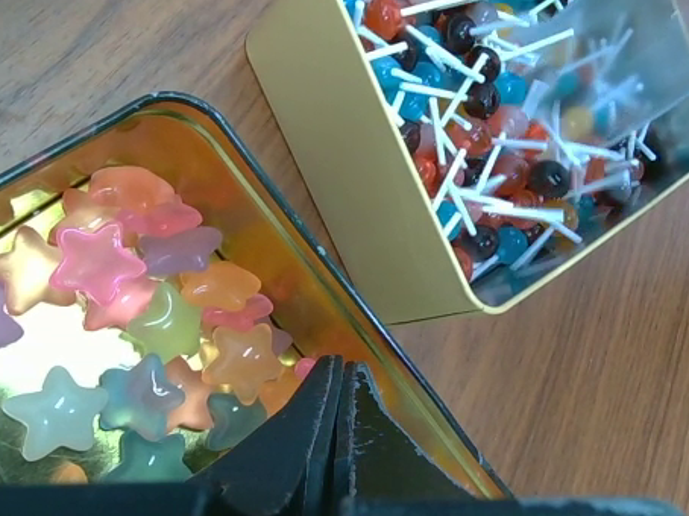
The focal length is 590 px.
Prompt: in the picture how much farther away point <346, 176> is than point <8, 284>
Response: 4.1 cm.

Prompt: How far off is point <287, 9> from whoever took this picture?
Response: 17.2 cm.

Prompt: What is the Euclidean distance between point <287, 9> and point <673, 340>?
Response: 25.5 cm.

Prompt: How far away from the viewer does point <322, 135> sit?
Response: 18.2 cm.

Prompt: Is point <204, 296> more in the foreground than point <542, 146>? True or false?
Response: True.

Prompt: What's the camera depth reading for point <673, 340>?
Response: 29.9 cm.

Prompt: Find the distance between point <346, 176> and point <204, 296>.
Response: 5.6 cm.

